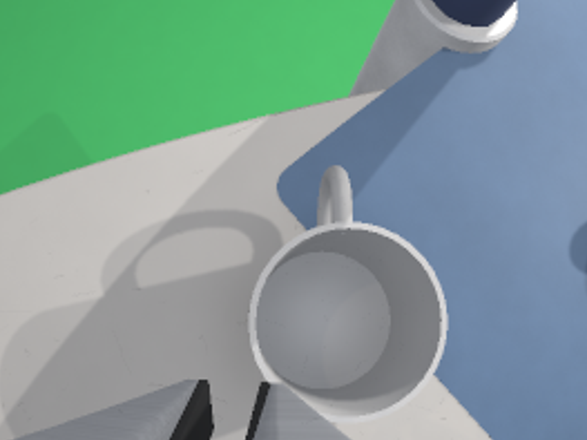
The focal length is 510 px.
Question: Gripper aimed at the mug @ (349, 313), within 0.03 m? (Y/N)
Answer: N.

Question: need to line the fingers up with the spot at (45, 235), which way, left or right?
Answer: Left.

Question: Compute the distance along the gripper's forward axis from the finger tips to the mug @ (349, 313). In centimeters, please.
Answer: 19.0 cm.

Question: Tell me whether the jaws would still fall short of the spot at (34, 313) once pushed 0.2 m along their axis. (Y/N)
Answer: N.

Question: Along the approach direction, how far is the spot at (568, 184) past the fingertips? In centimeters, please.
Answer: 25.3 cm.

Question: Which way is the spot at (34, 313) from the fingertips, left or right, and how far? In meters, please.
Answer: Left 0.166 m.

